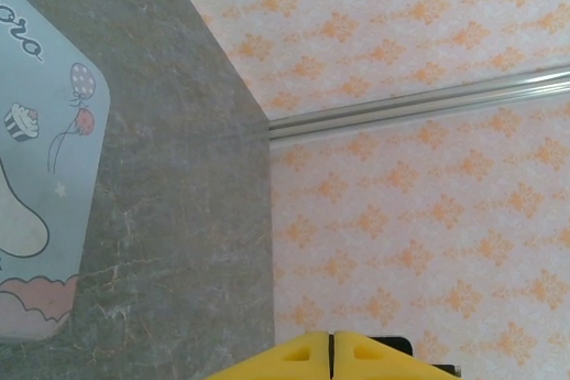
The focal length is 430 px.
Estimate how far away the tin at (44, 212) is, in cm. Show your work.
True size ≈ 13.2 cm
Endpoints: (44, 18), (44, 338)
Size in pixels = 338 - 18 = 320 px
Depth = focal length × true size / size in pixels = 430 × 13.2 / 320 = 17.7 cm
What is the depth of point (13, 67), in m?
0.16
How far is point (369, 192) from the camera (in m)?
0.75
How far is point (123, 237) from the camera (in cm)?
33.0
